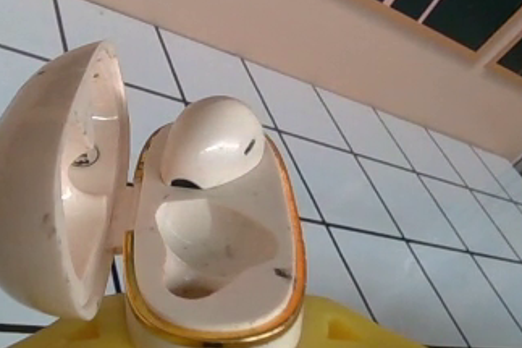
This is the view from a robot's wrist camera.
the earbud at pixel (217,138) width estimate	15 mm
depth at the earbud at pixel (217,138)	92 mm
